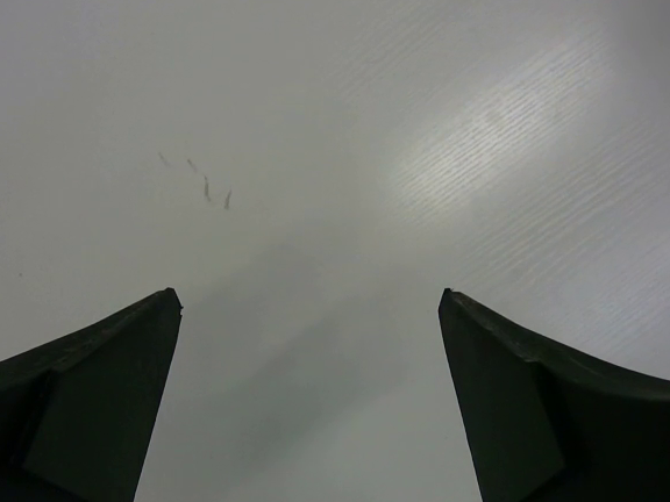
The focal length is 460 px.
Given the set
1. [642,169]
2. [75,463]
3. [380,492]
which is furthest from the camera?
[380,492]

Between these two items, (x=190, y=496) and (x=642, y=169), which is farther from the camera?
(x=190, y=496)

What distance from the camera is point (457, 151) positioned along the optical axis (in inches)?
12.20

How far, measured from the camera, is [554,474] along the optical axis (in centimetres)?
7.8

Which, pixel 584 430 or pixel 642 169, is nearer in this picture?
pixel 584 430

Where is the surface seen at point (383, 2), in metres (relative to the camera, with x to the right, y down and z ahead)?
(0.033, -0.170, 0.308)

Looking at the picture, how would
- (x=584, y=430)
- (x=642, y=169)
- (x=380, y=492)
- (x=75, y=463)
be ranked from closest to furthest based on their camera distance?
(x=584, y=430), (x=75, y=463), (x=642, y=169), (x=380, y=492)

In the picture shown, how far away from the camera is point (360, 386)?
324mm

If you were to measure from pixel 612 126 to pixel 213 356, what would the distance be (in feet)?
1.04

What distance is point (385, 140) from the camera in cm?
31.3

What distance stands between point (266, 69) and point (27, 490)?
0.29 m

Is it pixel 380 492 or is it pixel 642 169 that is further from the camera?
pixel 380 492

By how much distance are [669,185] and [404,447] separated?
0.827ft

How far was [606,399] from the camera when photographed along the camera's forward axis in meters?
0.06

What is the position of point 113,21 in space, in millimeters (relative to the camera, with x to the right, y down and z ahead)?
(-160, -166, 322)

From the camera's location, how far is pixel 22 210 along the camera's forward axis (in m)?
0.34

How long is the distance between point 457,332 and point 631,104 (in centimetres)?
26.1

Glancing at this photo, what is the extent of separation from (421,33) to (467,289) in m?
0.18

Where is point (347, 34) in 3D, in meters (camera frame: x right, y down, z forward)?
(0.008, -0.149, 0.311)

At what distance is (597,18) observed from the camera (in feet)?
0.98

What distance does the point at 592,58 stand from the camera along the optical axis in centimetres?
30.0

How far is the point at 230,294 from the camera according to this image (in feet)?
1.07

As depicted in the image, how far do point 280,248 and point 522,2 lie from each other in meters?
0.23
